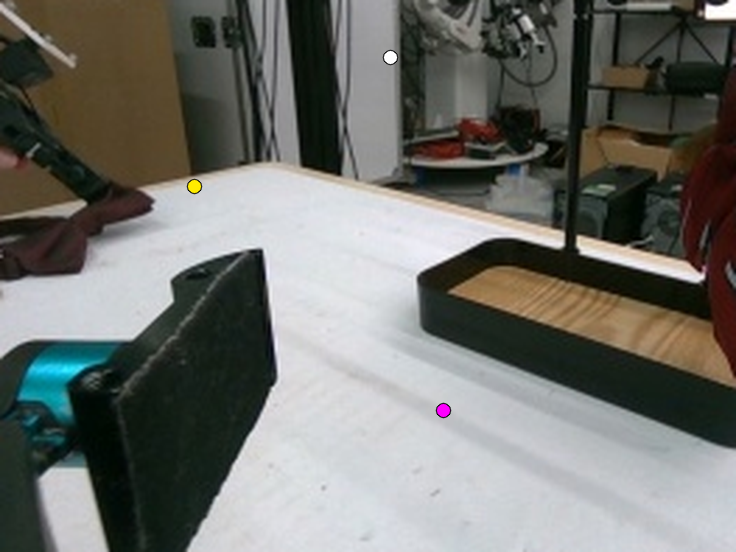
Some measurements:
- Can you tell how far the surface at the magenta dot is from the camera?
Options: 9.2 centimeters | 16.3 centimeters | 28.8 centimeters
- 28.8 centimeters
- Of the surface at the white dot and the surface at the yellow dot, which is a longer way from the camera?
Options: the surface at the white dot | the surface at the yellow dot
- the surface at the white dot
